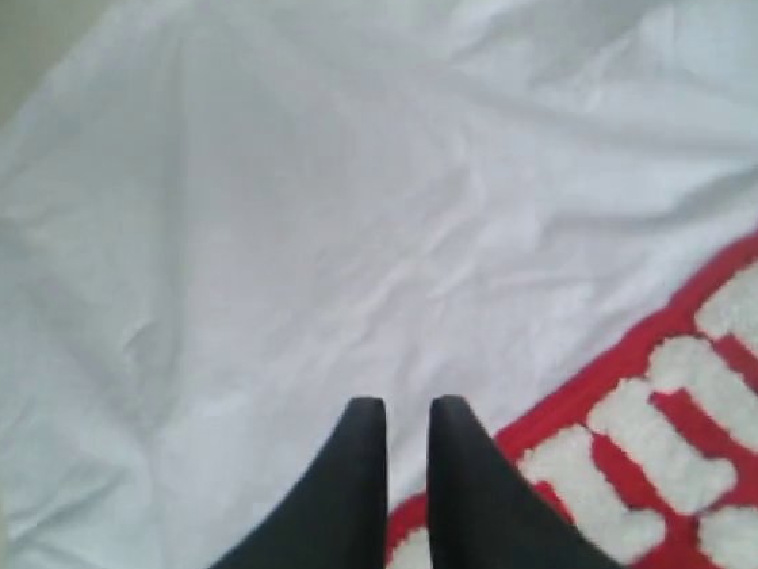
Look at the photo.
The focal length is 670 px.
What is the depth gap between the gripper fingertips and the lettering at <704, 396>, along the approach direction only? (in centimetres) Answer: 7.3
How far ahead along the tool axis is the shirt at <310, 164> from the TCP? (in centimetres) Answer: 20.8
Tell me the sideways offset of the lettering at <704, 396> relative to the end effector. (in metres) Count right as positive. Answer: 0.090
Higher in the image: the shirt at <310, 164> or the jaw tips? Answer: the shirt at <310, 164>
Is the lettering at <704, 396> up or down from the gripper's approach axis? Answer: down
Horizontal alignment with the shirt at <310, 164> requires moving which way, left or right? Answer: left
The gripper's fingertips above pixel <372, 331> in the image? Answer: no
